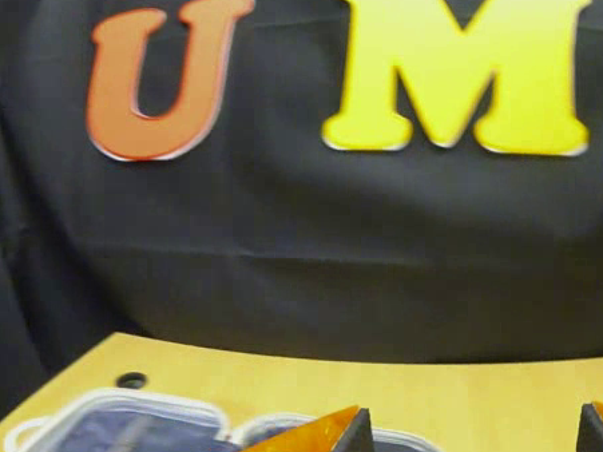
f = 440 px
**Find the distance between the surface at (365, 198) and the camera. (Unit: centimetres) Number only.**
54.6

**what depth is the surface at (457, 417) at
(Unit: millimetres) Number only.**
446

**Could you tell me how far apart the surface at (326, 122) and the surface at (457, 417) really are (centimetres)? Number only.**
45.3

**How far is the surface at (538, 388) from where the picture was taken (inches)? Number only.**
18.4

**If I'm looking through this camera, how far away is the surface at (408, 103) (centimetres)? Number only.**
50.3

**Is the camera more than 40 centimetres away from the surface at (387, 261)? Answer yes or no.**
Yes

